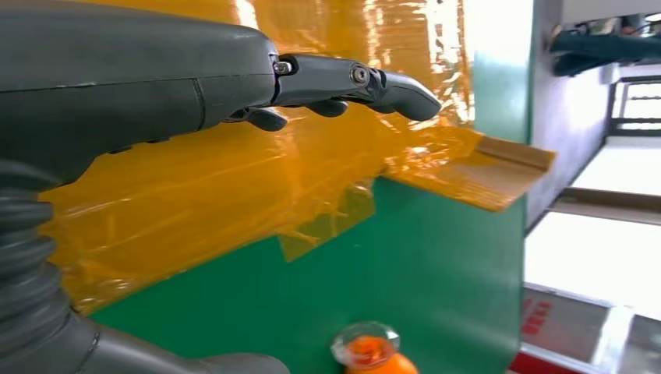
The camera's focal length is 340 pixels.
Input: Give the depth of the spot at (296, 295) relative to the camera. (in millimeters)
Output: 267
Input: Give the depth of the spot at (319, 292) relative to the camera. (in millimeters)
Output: 281
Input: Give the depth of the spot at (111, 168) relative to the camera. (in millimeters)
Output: 179
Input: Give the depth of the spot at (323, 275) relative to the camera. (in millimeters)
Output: 282
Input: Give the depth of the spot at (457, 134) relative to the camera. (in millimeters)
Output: 344
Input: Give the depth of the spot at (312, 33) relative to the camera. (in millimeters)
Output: 255
